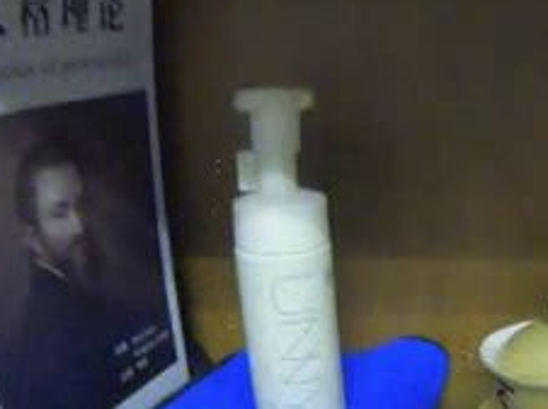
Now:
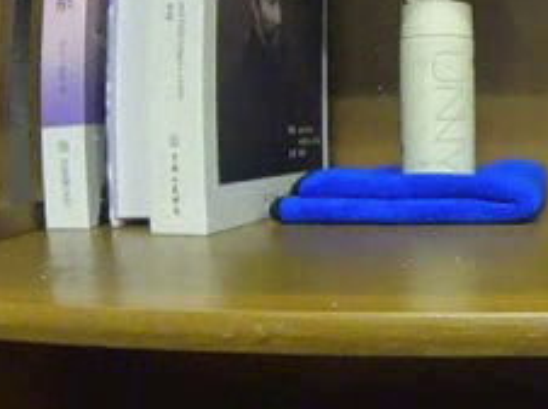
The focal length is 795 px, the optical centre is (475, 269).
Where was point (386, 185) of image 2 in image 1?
out of view
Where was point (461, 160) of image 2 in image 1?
[320, 407]
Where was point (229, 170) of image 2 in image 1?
out of view
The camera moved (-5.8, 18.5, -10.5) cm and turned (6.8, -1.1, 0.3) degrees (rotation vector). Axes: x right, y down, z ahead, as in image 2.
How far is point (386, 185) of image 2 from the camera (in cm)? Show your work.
Match in image 1: out of view, so can't triangulate
Depth ≈ 40.9 cm
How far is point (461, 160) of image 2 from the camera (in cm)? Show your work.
Match in image 1: (320, 407)
Lens distortion: too large to triangulate
Depth ≈ 45.5 cm
